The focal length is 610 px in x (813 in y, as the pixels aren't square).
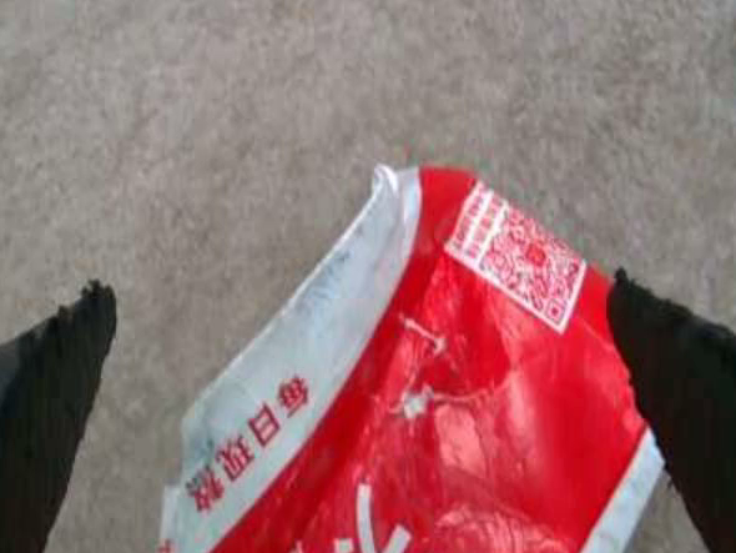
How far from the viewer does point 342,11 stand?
27.5 cm

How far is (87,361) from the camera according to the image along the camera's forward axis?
110mm

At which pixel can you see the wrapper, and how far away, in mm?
(414, 445), 154 mm

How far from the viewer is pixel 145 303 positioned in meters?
0.23

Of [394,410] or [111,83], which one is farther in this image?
[111,83]

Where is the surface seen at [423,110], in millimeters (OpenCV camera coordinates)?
(21, -48, 242)

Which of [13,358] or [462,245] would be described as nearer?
[13,358]

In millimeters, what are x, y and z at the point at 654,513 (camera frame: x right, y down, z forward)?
(76, 48, 169)

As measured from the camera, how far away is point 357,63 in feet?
0.85

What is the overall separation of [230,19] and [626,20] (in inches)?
6.72

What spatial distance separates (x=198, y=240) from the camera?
0.24m

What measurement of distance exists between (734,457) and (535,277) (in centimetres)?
7.9

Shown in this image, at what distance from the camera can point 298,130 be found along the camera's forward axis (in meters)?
0.25

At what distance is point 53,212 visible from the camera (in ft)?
0.85

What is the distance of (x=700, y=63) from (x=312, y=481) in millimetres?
178

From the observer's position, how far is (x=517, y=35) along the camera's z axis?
248 mm

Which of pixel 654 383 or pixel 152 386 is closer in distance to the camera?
pixel 654 383
